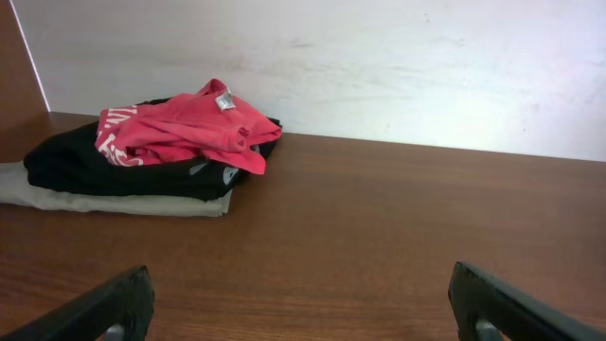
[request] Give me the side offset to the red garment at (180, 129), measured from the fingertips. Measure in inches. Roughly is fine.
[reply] left: 6 in
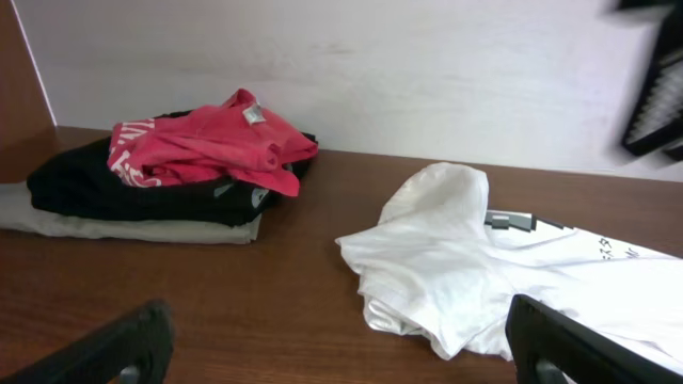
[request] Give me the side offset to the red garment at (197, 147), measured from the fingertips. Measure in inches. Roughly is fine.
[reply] left: 7 in
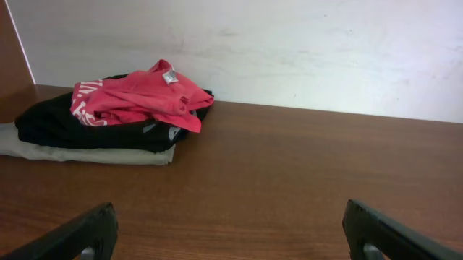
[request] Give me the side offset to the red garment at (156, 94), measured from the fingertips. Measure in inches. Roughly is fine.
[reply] left: 5 in
